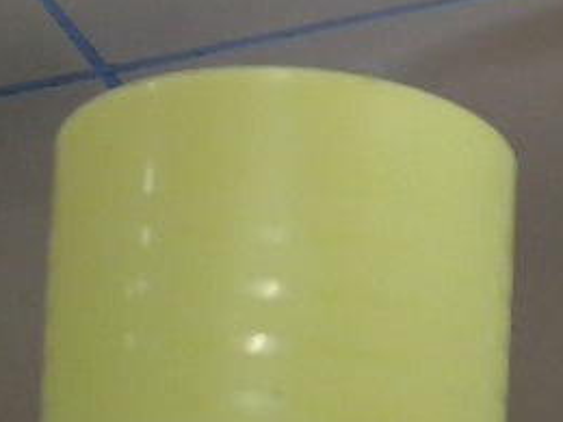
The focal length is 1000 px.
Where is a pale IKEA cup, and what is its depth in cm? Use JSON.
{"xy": [278, 330], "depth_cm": 11.5}
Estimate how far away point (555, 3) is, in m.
0.766
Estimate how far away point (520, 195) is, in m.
0.560
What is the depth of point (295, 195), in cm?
11.8
